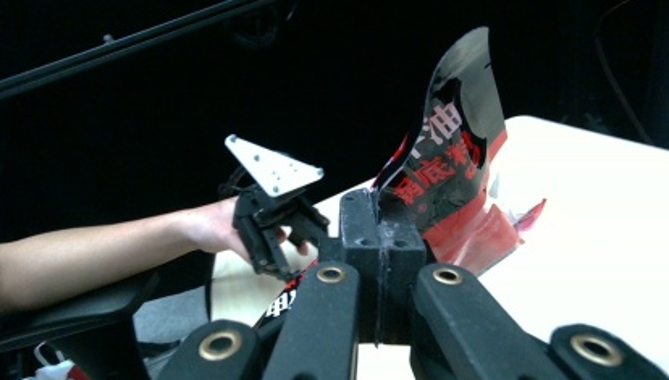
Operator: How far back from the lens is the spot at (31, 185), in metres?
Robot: The spot at (31, 185) sits about 1.032 m away.
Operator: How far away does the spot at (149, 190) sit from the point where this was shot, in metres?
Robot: 1.090 m from the camera.
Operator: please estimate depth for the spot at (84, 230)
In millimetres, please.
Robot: Roughly 440 mm.
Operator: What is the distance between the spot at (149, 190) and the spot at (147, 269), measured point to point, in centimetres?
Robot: About 72.4 cm, straight-line.
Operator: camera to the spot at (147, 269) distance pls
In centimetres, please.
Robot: Roughly 45.5 cm from the viewpoint.
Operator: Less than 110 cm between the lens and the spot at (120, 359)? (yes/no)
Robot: Yes
